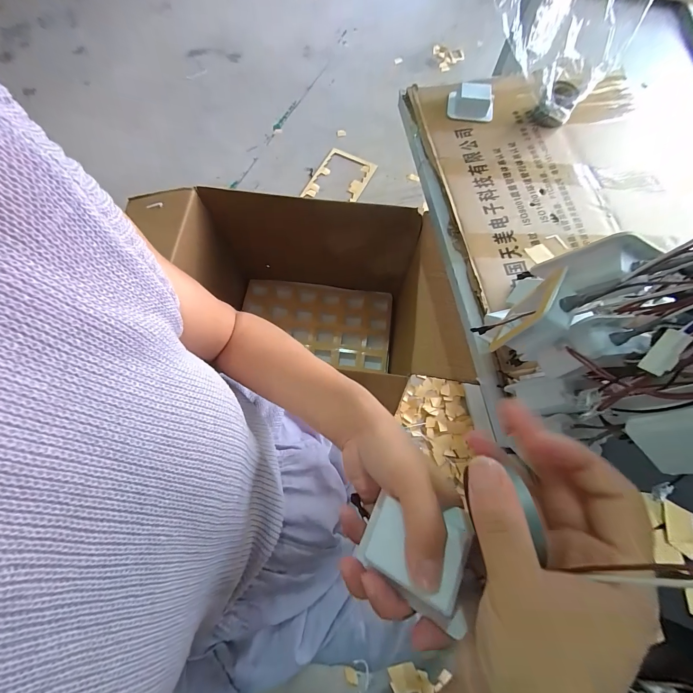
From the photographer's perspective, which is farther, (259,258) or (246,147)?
(246,147)

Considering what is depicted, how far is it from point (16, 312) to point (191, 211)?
730mm

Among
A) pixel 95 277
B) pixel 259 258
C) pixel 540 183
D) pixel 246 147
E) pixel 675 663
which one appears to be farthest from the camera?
pixel 246 147

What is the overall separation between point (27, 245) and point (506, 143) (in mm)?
666

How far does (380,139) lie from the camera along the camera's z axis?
52.00 inches

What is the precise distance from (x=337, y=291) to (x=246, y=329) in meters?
0.747

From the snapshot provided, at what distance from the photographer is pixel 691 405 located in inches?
8.32

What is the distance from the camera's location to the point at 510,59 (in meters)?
0.604

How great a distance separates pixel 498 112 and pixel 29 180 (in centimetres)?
69.9

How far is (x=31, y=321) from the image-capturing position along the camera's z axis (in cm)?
13.6

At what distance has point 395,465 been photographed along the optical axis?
8.03 inches

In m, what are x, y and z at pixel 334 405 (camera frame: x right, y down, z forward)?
(-0.010, 0.051, 0.275)

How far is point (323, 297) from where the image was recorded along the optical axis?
1062mm

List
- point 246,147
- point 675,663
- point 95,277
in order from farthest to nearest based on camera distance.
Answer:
point 246,147 → point 675,663 → point 95,277

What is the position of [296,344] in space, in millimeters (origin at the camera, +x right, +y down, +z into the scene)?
(-53, -2, 333)

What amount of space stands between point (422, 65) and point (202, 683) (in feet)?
6.614

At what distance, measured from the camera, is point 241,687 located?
0.326 m

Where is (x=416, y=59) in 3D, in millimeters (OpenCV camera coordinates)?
(330, -1342, 1466)

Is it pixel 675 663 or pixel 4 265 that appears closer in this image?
pixel 4 265

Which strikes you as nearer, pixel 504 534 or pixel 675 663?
pixel 504 534

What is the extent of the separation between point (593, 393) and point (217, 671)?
1.527 feet

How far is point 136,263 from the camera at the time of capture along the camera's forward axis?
0.593 ft

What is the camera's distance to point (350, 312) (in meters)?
1.042
